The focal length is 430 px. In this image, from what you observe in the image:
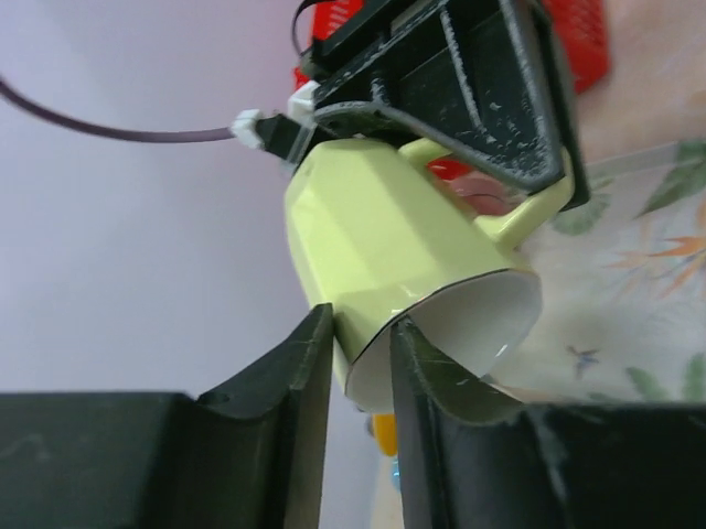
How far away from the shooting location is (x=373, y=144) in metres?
0.19

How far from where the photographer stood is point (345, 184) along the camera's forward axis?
174 mm

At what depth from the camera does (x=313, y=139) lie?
23.9 centimetres

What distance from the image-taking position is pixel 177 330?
58.3cm

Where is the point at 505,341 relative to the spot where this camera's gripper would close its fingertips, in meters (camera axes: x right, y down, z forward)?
(0.057, 0.011, 0.019)

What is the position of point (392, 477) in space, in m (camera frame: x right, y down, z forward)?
(0.049, 0.310, 0.625)

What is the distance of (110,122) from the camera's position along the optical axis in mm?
559

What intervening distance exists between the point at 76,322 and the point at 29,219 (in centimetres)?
13.8

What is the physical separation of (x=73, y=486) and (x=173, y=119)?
0.64 metres

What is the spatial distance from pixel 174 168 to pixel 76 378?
299 millimetres

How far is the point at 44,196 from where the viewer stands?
530 mm

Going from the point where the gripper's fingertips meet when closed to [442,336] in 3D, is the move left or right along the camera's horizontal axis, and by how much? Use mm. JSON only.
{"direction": "right", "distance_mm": 29}

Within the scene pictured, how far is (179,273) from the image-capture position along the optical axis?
58.5 cm

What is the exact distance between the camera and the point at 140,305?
22.31 inches

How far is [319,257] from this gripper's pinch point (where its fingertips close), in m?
0.03

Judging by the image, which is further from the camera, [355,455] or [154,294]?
[355,455]

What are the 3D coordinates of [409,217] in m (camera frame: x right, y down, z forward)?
(0.018, -0.017, 0.151)

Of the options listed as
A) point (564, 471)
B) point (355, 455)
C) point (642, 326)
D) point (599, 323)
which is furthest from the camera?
point (355, 455)

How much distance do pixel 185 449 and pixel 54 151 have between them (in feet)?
2.10

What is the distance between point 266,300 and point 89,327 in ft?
0.74

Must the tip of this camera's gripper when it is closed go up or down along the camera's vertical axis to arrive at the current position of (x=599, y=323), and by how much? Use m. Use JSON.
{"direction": "down", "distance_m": 0.030}

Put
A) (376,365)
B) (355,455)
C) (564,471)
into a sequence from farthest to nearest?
(355,455), (376,365), (564,471)

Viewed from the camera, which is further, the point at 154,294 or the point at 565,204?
the point at 154,294

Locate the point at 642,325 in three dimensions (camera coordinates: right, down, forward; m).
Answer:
(0.217, 0.046, 0.326)

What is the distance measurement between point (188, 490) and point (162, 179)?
61.6 cm

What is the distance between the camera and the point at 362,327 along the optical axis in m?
0.14

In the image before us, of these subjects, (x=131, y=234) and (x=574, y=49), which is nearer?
(x=574, y=49)
